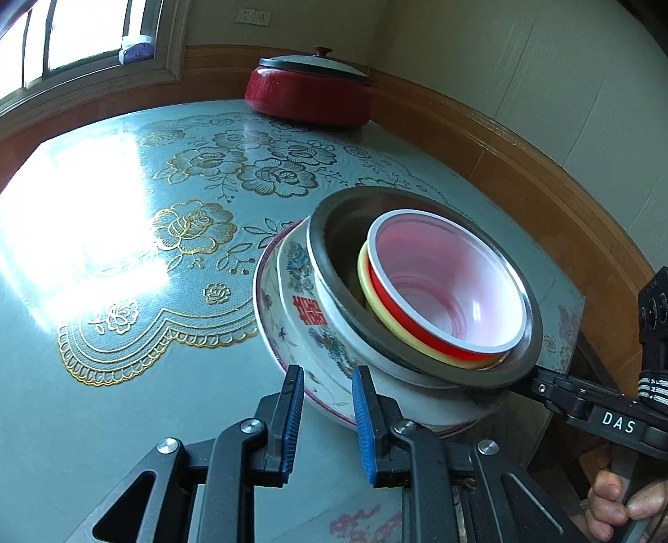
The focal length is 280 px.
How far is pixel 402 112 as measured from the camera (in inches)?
54.82

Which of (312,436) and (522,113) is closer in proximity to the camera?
(312,436)

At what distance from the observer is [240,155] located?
1.245 ft

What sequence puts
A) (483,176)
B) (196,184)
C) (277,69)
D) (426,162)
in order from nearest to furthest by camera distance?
(196,184)
(277,69)
(426,162)
(483,176)

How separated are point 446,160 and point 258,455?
1517mm

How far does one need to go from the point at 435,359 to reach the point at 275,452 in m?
0.087

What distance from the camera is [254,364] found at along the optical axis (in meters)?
0.166

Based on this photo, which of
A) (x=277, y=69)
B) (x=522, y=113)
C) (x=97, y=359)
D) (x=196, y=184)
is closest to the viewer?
(x=97, y=359)

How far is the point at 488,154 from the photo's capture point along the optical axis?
1.097m

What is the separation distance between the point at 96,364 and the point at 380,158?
54.8 centimetres

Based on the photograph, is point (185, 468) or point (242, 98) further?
point (242, 98)

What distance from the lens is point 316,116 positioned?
54.6 cm

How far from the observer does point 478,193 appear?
58.2 cm

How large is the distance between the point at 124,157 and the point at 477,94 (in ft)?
4.632

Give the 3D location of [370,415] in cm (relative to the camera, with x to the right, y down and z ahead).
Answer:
(1.2, 4.5, 7.8)

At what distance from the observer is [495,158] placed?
107.2 cm

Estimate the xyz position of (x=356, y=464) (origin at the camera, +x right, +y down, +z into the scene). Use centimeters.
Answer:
(1.4, 11.3, 13.4)

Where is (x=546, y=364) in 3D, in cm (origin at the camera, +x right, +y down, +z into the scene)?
(25.0, 10.0, 23.9)

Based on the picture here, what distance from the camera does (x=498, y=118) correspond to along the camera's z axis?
0.981 meters

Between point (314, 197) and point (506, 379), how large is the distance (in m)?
0.286

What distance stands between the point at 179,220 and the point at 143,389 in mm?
173

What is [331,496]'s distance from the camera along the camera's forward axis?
0.384ft

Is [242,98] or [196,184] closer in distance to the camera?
[196,184]
